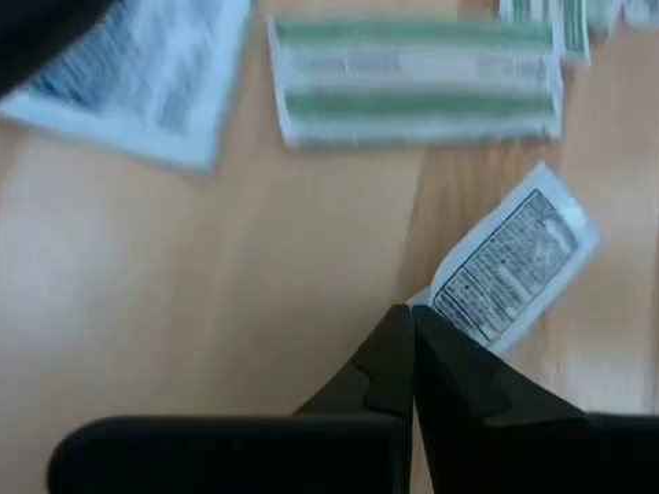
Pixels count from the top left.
**Estimate how far from the lens the narrow green-striped strip located at (413, 80) is. Roughly is fine.**
12 centimeters

**Estimate how far from the lens the surface at (501, 264) is. Roughly is fine.**
12 centimeters

**Estimate how far from the lens the surface at (324, 179) is. Roughly is fine.**
11 centimeters

**Estimate how far from the lens the surface at (62, 176) is. Roughly is fine.**
10 centimeters

**Estimate how far from the lens the surface at (221, 335) is. Roughly is fine.**
10 centimeters

**Estimate how far from the lens the surface at (339, 331) is. Roughly is fine.**
11 centimeters

**What's the straight distance from the narrow green-striped strip located at (413, 80) over to the surface at (324, 179)? Roughly is fine.**
4 centimeters

**does the surface at (54, 331) exceed 20 centimeters in distance from the camera
Write 1 for yes and 0 for no.**
0

